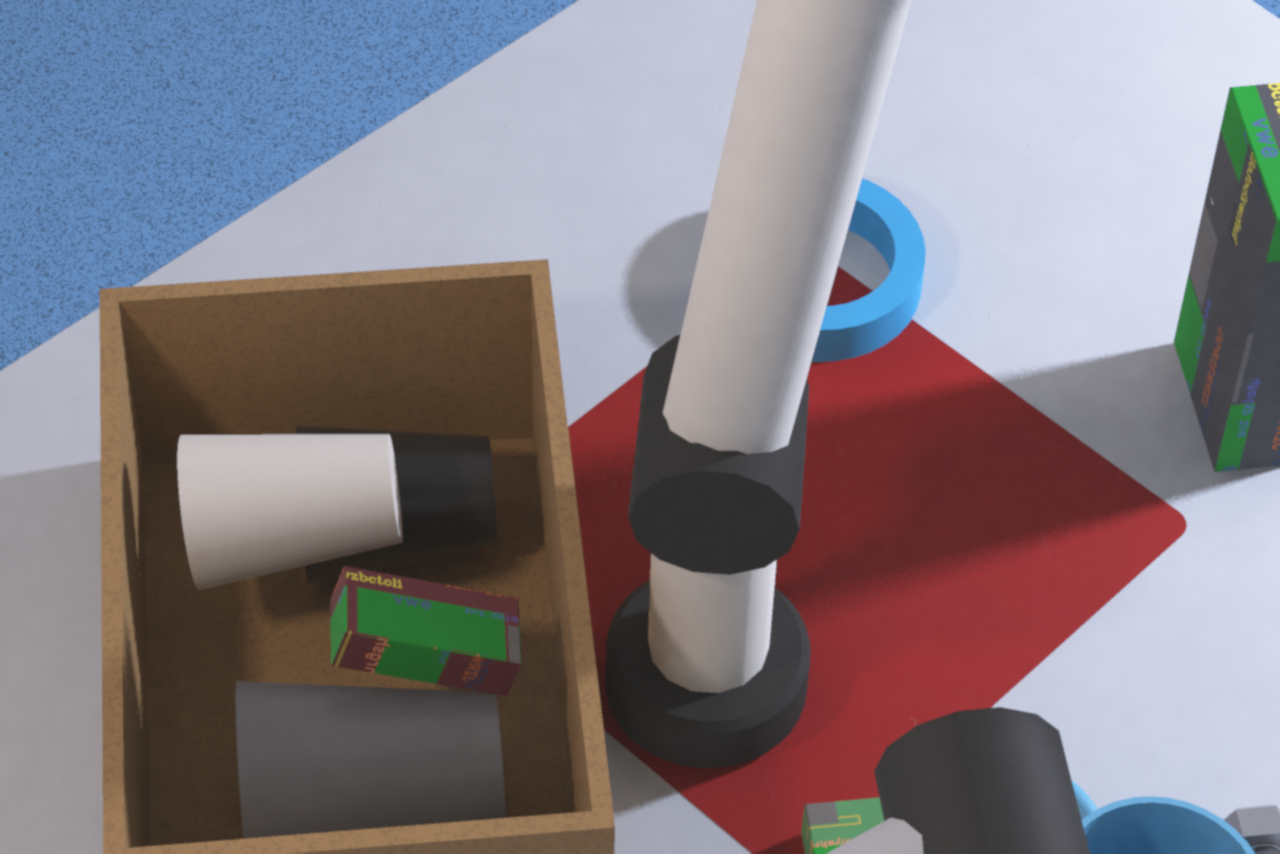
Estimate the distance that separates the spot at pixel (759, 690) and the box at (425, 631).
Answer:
Approx. 0.16 m
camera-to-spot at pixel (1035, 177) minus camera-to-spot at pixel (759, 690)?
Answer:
Approx. 0.24 m
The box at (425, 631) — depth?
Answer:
Approx. 1.40 m
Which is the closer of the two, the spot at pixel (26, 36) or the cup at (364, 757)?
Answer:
The cup at (364, 757)
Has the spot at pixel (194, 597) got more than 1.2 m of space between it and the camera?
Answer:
Yes
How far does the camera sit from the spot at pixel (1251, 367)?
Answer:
Approx. 1.53 m
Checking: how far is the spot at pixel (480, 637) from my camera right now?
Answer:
Approx. 1.41 m
